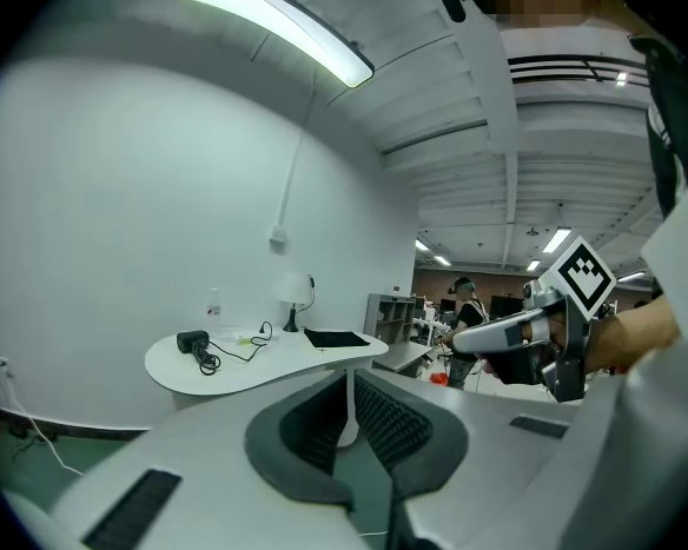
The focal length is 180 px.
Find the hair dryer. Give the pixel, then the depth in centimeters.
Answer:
(191, 342), 52.2 centimeters
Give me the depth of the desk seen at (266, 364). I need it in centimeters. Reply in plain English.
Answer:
The desk seen at (266, 364) sits about 59.7 centimeters away.
